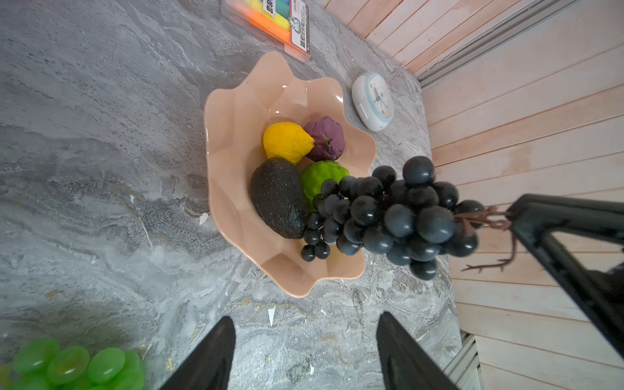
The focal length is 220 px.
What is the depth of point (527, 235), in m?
0.109
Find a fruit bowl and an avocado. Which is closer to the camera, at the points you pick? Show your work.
Fruit bowl: at (274, 98), depth ≈ 26.7 cm
Avocado: at (278, 199), depth ≈ 22.5 cm
Depths: 22.5 < 26.7
Answer: avocado
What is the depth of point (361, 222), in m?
0.146
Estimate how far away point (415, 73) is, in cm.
68.6
